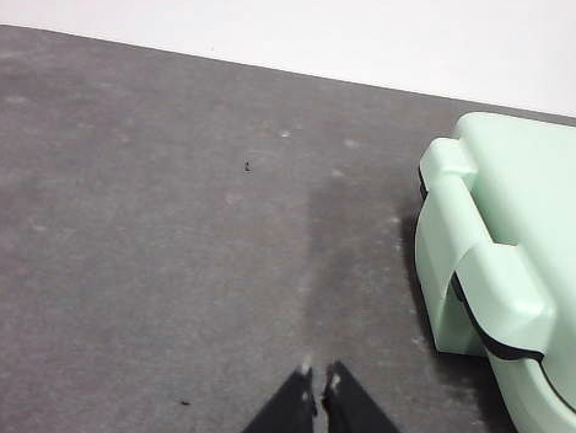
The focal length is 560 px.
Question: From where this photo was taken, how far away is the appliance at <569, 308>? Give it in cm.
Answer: Approx. 21.3 centimeters

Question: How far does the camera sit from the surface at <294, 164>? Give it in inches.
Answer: Approx. 18.7 inches

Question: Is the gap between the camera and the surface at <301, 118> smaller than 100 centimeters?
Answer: Yes

